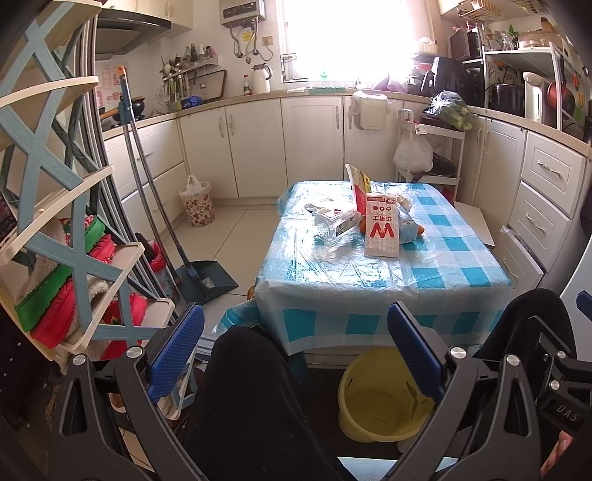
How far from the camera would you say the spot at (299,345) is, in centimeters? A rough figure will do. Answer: 37 cm
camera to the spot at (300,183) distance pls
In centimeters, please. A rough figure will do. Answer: 76 cm
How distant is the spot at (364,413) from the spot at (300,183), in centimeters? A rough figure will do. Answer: 74 cm
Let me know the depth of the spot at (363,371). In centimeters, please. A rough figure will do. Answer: 45 cm
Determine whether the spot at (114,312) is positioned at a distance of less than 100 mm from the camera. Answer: Nope
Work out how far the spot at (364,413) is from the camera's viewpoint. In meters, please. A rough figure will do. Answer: 0.46 m
